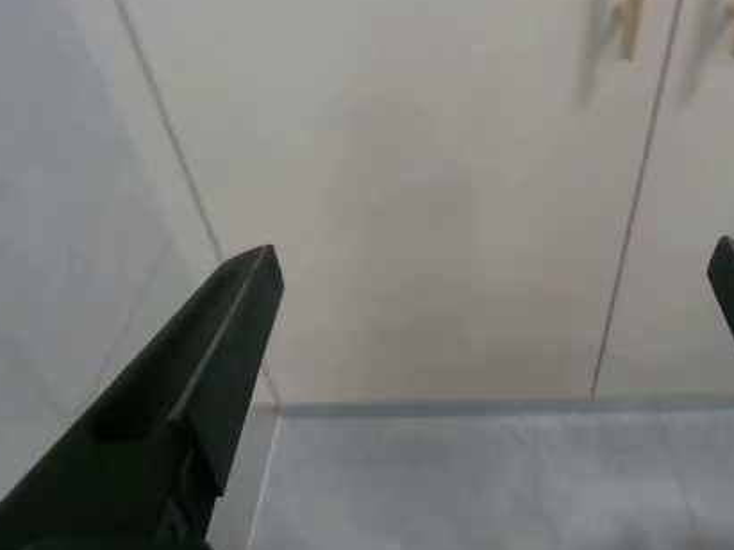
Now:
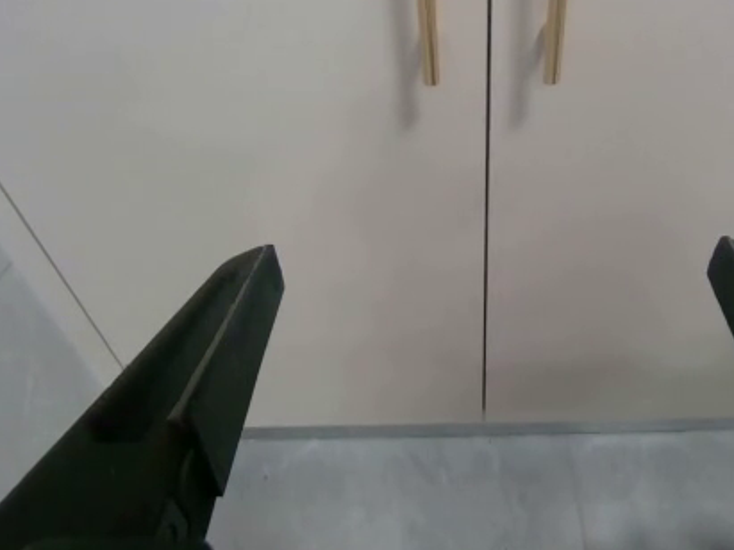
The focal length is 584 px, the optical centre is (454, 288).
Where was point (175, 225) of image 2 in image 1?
[344, 199]
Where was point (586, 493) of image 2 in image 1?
[683, 464]
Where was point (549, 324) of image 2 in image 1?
[677, 294]
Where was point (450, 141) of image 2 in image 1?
[625, 115]
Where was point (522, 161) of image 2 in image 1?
[687, 134]
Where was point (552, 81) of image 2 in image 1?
out of view
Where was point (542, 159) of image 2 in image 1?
[705, 132]
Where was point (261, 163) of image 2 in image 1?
[441, 137]
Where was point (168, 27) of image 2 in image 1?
[385, 5]
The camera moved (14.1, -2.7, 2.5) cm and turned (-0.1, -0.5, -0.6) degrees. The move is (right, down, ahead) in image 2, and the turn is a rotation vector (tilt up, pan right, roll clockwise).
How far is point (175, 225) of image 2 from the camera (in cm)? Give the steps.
Same point in image 1: (344, 199)
Lens distortion: small
Corrected for the turn = (344, 199) rotated by (0.1, 0.5, 0.6) degrees = (350, 197)
Shift in x = 350 − 175 = 175 px
Pixels from centre = 350 − 454 = -104 px
Depth = (focal length × move right − pixels from centre × move ahead) ÷ shift = (584 × 14.1 − (-104) × 2.5) ÷ 175 = (8234.4 − (-260)) ÷ 175 = 8494.4 ÷ 175 = 48.5 cm
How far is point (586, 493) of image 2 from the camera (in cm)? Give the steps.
Same point in image 1: (683, 464)
Lens distortion: small
Corrected for the turn = (683, 464) rotated by (0.1, 0.5, 0.6) degrees = (687, 466)
Shift in x = 687 − 586 = 101 px
Pixels from centre = 687 − 454 = 233 px
Depth = (focal length × move right − pixels from centre × move ahead) ÷ shift = (584 × 14.1 − 233 × 2.5) ÷ 101 = (8234.4 − 582.5) ÷ 101 = 7651.9 ÷ 101 = 75.8 cm
